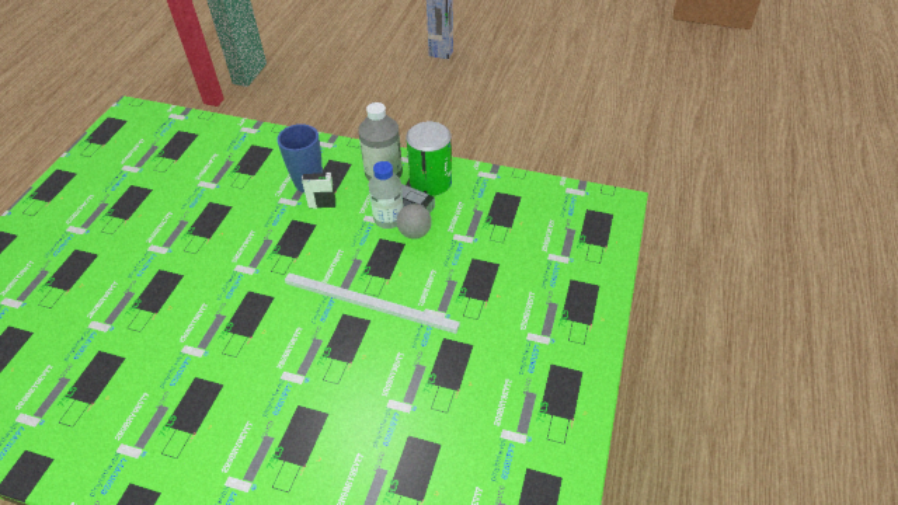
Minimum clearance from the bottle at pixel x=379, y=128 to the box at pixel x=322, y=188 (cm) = 7
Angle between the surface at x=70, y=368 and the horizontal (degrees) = 0
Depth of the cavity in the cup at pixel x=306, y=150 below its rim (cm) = 10
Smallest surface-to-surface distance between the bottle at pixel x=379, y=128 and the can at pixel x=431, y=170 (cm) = 2
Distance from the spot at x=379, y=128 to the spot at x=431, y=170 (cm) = 11
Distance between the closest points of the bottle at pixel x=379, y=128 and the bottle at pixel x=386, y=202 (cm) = 5
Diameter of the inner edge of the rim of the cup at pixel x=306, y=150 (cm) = 6
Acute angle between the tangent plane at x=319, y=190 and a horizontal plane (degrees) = 90
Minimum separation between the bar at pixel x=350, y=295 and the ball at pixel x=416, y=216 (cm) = 12
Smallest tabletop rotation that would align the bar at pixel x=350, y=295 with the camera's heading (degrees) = 69
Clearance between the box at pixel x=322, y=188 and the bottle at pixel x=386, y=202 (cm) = 7
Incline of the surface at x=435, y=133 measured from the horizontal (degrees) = 0
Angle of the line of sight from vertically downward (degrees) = 41
